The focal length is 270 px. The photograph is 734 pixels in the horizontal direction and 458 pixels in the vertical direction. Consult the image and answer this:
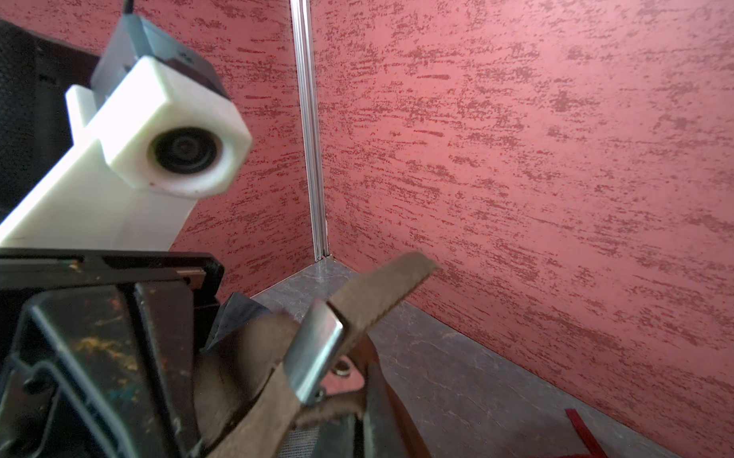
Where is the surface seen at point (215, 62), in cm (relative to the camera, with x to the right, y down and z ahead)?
(-31.1, -31.9, 54.0)

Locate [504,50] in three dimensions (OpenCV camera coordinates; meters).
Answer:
(0.195, -0.237, 0.385)

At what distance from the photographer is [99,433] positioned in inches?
2.82

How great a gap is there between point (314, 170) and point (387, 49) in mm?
359

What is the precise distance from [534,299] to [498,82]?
1.107 feet

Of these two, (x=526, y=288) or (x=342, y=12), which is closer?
(x=526, y=288)

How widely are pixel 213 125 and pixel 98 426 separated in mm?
85

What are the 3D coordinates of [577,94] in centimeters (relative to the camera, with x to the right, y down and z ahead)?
(26.8, -16.0, 34.7)

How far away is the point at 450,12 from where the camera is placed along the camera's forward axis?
1.368 feet

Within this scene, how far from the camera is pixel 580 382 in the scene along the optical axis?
46.4cm

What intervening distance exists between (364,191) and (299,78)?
314 mm

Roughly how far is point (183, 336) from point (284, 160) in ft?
2.205

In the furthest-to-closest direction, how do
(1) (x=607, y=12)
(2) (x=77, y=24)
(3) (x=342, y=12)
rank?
(3) (x=342, y=12), (2) (x=77, y=24), (1) (x=607, y=12)

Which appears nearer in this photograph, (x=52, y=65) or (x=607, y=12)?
(x=52, y=65)

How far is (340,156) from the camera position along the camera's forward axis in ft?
2.318

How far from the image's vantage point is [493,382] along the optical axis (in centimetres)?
49.4

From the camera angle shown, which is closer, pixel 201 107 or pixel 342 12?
pixel 201 107

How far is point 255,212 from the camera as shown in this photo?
0.697 meters

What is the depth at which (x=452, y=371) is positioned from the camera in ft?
1.678

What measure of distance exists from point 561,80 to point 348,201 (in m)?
0.506

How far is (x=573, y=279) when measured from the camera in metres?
0.420

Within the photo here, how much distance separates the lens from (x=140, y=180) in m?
0.081

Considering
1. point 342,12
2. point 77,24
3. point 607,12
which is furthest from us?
point 342,12
